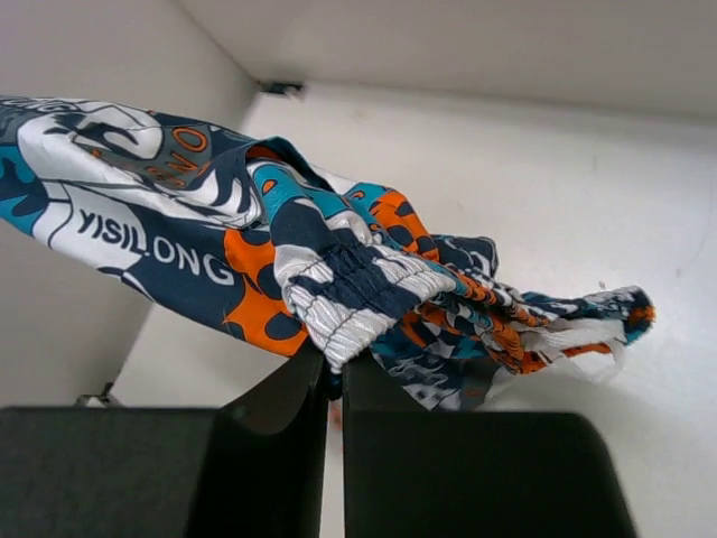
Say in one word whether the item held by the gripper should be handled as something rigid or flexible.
Flexible

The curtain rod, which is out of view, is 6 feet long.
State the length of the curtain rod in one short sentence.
The curtain rod is 6 feet long.

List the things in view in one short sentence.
A black two-fingered gripper, a patterned piece of fabric with an elastic-looking gathered band, and plain pale surfaces are in view.

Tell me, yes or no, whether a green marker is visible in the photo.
No, there isn't one.

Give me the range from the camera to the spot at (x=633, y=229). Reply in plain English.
Roughly 50.3 cm.

